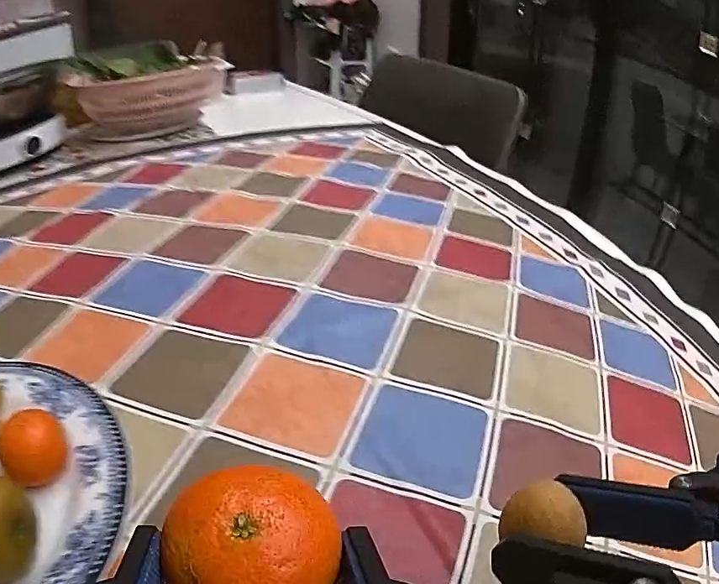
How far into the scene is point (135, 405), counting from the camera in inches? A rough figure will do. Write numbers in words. eleven inches
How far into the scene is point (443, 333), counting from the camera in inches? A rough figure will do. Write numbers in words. fourteen inches
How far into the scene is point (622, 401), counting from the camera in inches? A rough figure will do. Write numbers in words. twelve inches
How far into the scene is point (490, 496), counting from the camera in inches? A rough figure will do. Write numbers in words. nine inches
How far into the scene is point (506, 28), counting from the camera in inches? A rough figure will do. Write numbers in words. sixty-six inches
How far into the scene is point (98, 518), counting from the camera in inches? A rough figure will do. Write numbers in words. seven inches
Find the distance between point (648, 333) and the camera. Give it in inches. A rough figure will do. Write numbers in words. sixteen inches
